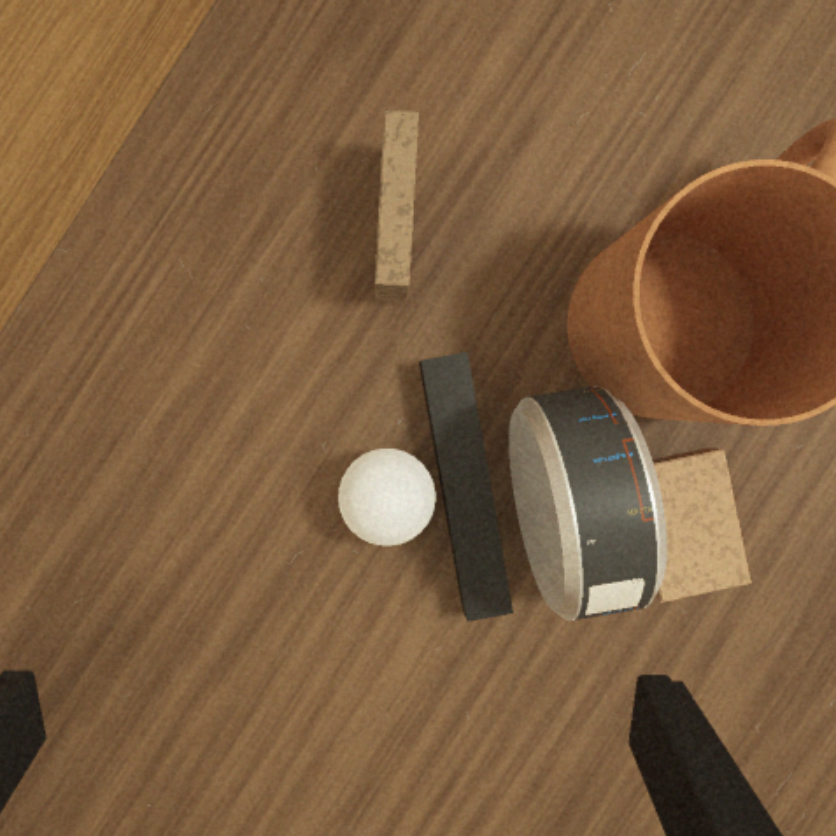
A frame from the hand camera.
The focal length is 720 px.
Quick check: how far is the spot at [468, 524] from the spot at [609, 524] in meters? 0.08
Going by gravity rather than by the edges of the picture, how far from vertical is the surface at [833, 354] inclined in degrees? 1
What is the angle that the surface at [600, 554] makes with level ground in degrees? 15
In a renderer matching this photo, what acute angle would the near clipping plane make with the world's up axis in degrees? 87
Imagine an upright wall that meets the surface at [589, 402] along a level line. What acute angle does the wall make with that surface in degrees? 27
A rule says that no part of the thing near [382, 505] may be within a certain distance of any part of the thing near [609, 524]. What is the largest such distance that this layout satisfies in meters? 0.03
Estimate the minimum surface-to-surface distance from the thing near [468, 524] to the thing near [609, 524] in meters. 0.01
